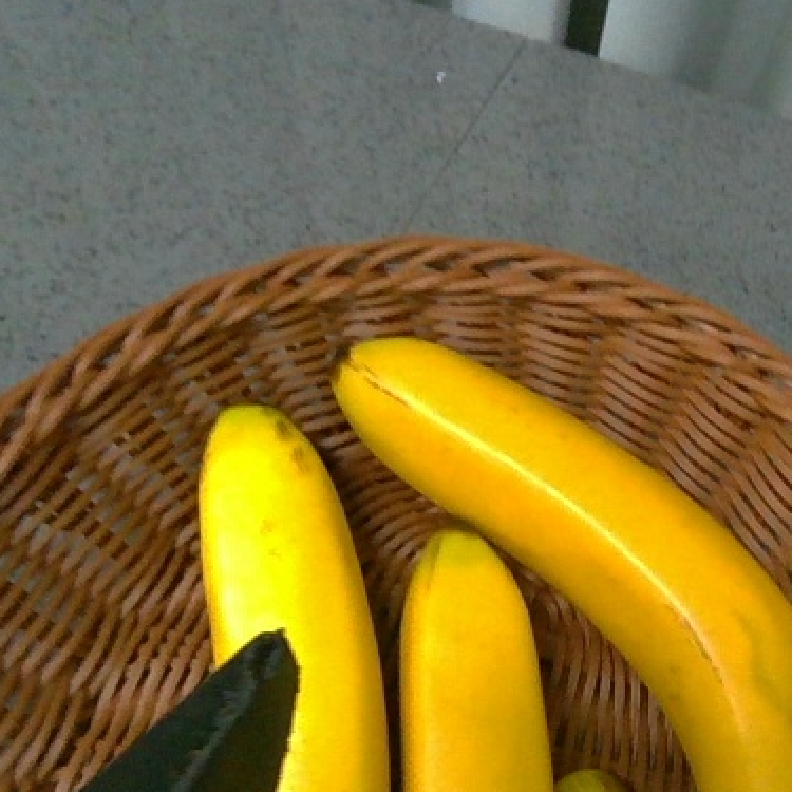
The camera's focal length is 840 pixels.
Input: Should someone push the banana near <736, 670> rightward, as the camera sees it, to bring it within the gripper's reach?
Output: no
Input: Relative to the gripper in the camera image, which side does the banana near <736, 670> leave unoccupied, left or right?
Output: left
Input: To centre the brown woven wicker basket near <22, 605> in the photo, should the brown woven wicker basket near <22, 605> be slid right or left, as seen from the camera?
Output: right
